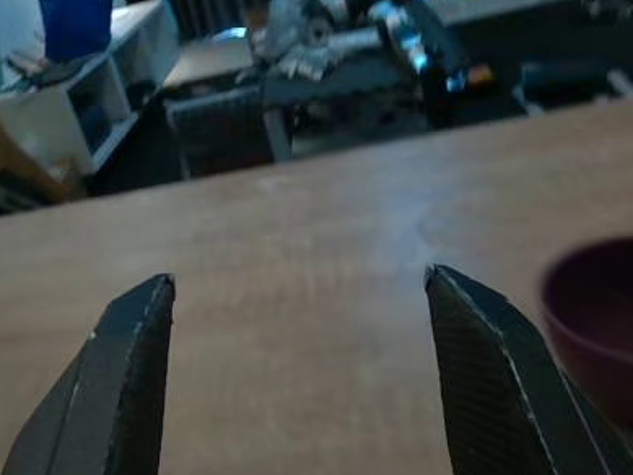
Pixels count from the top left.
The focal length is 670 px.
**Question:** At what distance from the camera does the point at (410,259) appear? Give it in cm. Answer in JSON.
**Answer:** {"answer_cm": 46.2}

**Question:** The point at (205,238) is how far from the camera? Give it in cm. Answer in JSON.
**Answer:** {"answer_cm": 55.5}

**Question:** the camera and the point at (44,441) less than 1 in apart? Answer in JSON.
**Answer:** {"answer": false}

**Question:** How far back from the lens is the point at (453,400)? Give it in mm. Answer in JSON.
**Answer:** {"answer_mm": 100}

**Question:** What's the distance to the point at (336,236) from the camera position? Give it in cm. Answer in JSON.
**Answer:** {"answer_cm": 51.2}

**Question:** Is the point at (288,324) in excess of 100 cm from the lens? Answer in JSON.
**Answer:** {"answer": false}

